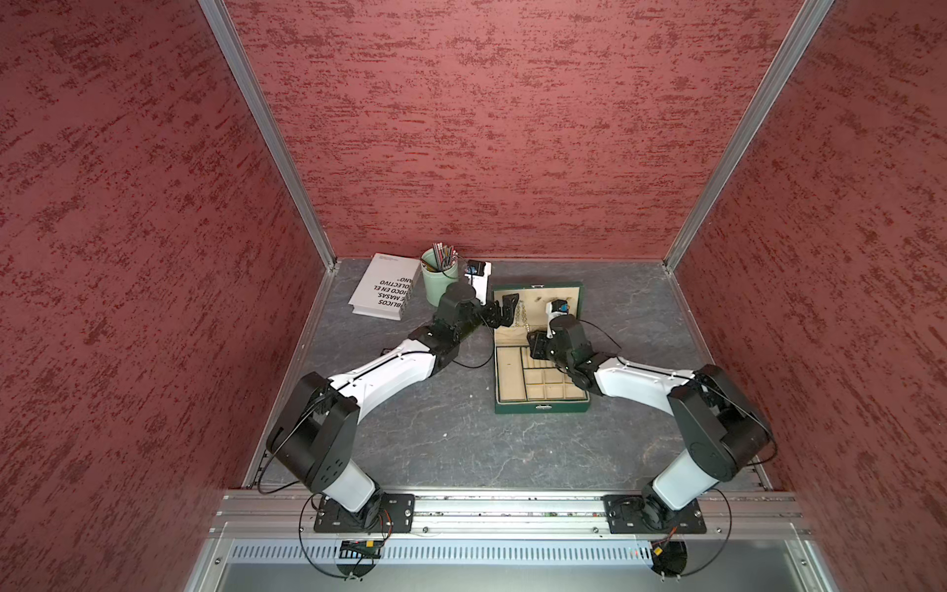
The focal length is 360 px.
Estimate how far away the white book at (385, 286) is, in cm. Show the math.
Edge pixels: (361, 278), (409, 295)
True size ≈ 16.4 cm
Size in pixels = sqrt((409 - 361)^2 + (295 - 278)^2) = 51 px
Distance = focal length * true size / size in pixels = 360 * 16.4 / 51 = 115.8 cm
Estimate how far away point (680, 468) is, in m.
0.57
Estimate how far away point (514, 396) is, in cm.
86.7
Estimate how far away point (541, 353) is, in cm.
84.3
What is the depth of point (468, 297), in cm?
64.7
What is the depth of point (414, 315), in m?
1.09
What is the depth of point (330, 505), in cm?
75.8
